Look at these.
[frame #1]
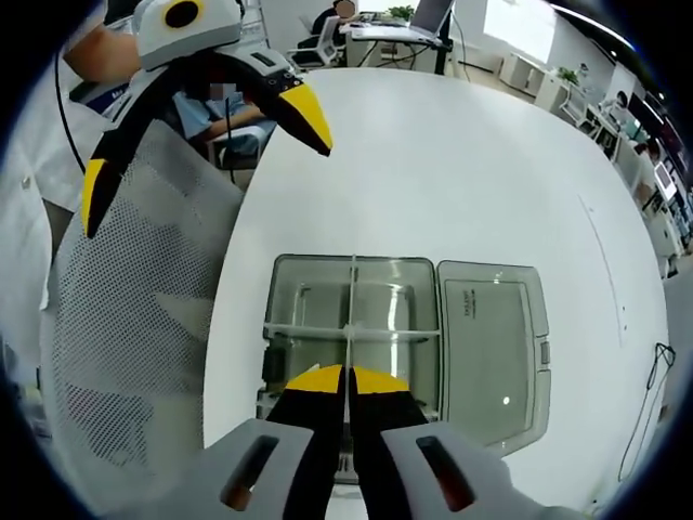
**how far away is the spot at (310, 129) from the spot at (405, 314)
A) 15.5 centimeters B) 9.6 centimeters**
A

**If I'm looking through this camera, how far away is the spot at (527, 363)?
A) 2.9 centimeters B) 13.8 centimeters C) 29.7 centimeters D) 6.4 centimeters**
B

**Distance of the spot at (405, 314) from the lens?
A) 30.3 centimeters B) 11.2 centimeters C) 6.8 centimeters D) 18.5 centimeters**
D

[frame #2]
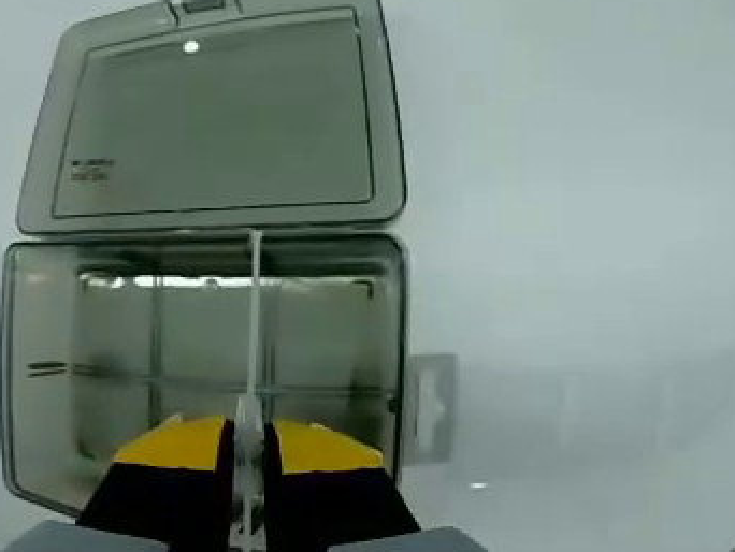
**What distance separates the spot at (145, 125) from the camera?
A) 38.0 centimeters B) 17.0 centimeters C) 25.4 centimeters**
B

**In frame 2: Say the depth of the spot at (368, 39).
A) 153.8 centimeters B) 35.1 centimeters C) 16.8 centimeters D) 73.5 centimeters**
C

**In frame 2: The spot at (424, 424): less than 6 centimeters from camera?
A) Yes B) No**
B

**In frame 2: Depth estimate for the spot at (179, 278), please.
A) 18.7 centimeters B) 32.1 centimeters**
A

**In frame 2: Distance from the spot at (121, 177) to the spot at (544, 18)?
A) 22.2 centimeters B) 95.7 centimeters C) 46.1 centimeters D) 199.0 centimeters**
A

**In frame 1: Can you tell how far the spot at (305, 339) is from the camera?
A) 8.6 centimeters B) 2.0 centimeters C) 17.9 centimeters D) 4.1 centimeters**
C

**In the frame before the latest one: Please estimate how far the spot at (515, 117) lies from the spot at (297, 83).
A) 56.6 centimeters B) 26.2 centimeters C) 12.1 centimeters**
A

